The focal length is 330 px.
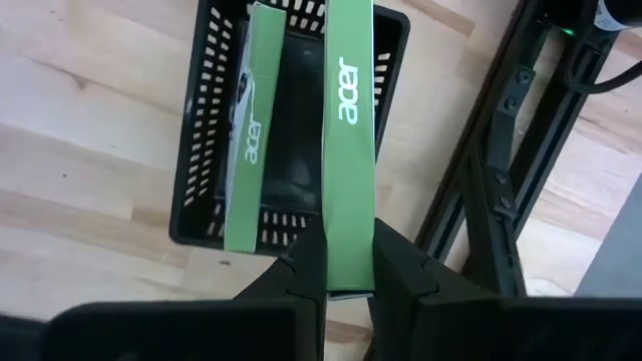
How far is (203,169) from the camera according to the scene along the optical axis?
0.207m

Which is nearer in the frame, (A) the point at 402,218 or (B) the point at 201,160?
(B) the point at 201,160

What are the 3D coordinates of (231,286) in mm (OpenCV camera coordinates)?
(-71, 84, 263)

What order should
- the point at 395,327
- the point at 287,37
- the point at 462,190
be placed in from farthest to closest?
the point at 462,190, the point at 287,37, the point at 395,327

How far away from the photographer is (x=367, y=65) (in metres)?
0.105

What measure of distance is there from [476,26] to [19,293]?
390mm

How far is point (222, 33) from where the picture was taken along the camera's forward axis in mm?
190

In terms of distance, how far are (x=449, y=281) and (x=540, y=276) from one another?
0.309 m

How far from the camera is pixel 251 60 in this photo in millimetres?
144

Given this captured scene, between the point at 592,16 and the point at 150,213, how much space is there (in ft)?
1.098

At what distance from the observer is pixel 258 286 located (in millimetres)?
64

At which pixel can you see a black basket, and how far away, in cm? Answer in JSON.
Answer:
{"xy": [292, 131], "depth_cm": 23.7}

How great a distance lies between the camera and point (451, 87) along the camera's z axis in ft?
0.825

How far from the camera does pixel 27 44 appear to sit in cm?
20.3

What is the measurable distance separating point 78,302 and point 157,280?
0.060m

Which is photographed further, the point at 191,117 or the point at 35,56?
the point at 35,56

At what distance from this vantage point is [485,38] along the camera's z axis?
246 mm

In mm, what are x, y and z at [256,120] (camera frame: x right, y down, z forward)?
(-29, -28, 150)
